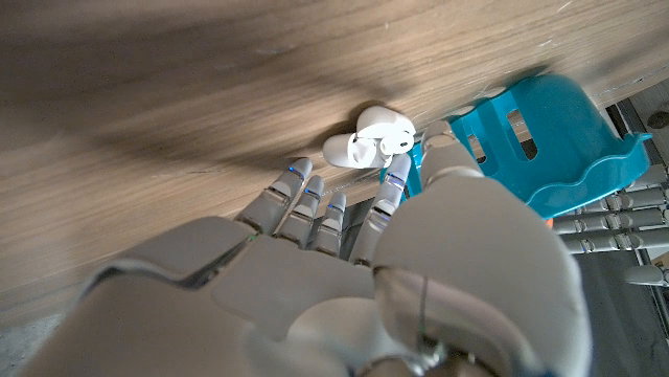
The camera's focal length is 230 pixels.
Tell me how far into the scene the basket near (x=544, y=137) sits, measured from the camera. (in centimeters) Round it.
17 centimeters
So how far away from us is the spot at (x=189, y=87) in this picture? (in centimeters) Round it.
8 centimeters
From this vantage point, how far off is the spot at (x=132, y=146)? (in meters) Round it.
0.10 meters
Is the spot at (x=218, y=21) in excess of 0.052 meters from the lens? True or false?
true
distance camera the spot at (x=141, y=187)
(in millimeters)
139 millimeters
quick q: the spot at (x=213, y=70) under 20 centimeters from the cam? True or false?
true
